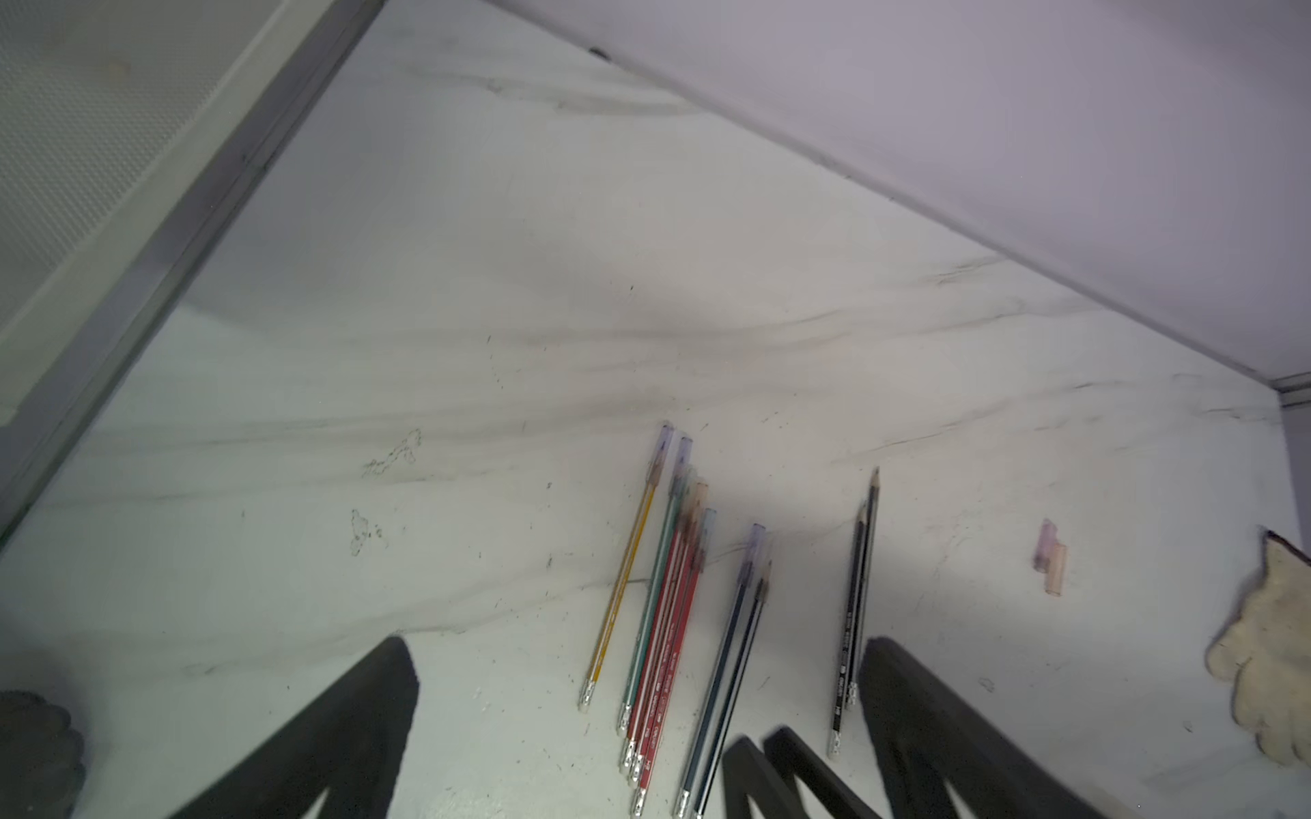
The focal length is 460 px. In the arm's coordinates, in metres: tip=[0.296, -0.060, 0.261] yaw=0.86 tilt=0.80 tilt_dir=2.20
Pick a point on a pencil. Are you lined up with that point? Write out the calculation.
Pencil: at (666, 430)
Spot straight below the gripper: (564, 587)
Error right in the picture: about 0.078 m
Error up in the picture: about 0.113 m
Picture right, in the arm's axes = (cos(yaw), sin(yaw)) = (cos(0.86), sin(0.86)) = (0.652, 0.758)
Picture up, in the arm's axes = (-sin(yaw), cos(yaw)) = (-0.758, 0.652)
Move = error right * picture right + error up * picture up = 0.078 * (0.652, 0.758) + 0.113 * (-0.758, 0.652) = (-0.035, 0.133) m
New position = tip + move = (0.296, -0.060) + (-0.035, 0.133) = (0.261, 0.073) m
Distance to move = sqrt((-0.035)^2 + 0.133^2) = 0.138 m
Lined up (within 0.02 m)? 0.138 >= 0.02, so no
